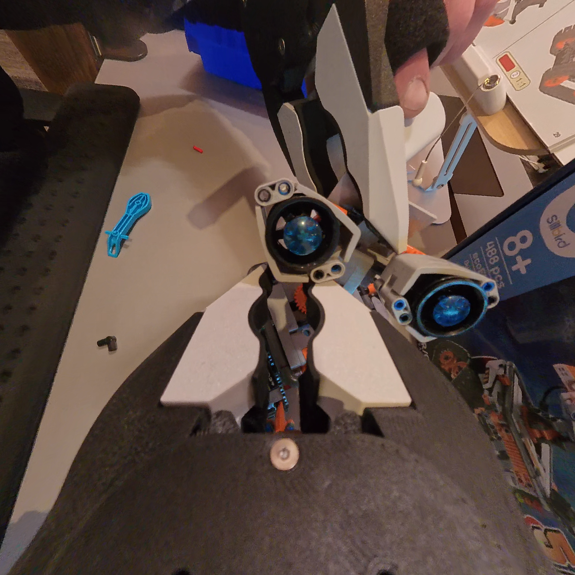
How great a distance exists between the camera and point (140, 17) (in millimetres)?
104

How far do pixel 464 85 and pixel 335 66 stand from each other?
22.4 cm

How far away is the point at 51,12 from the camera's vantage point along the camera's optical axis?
0.237 metres

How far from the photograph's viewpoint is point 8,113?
28.6 cm

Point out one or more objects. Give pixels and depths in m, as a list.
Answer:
- small black pin (107, 343): 0.259 m
- blue kit box (522, 249): 0.173 m
- black perforated mat (40, 217): 0.287 m
- red pin (197, 149): 0.373 m
- open booklet (535, 46): 0.201 m

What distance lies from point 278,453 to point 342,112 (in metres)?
0.128

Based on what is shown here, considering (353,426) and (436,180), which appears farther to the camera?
(436,180)

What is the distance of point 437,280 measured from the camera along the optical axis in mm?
105

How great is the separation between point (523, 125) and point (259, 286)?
0.895 ft

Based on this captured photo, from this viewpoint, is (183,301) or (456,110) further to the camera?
(456,110)

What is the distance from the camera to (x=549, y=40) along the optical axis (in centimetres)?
19.6

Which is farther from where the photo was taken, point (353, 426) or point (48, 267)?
point (48, 267)

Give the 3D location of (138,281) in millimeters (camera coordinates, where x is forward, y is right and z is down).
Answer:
(293, -182, -7)

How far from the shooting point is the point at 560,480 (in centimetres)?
14.7

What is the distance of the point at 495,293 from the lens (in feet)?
0.353

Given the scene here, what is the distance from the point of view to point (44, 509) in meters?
0.211

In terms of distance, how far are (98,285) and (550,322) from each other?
415mm

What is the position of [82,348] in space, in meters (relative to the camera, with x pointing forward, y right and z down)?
(0.261, -0.221, 0.066)
